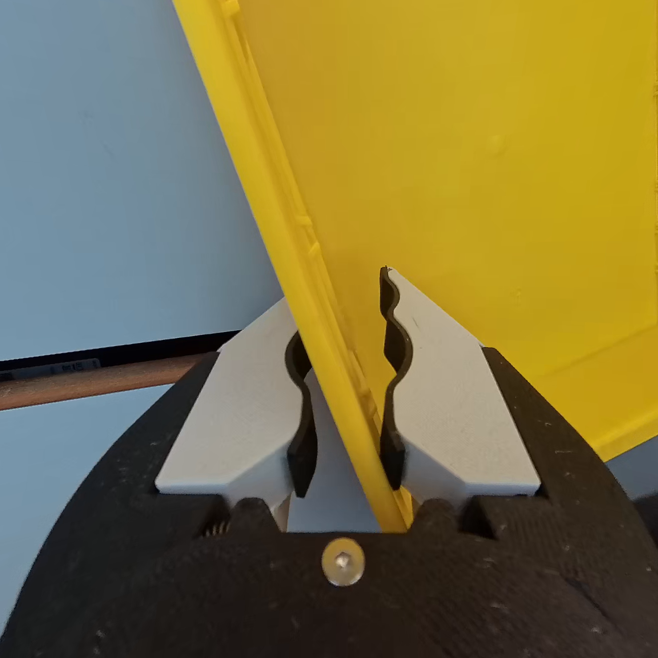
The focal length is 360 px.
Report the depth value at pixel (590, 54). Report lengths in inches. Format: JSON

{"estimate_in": 5.9}

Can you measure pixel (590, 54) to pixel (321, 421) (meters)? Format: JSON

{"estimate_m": 0.211}

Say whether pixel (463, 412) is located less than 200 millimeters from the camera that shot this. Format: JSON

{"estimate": true}

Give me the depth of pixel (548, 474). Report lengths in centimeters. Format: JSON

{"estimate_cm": 6.4}

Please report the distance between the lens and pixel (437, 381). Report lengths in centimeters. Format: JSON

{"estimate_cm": 8.5}

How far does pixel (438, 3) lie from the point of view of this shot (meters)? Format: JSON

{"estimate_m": 0.134}

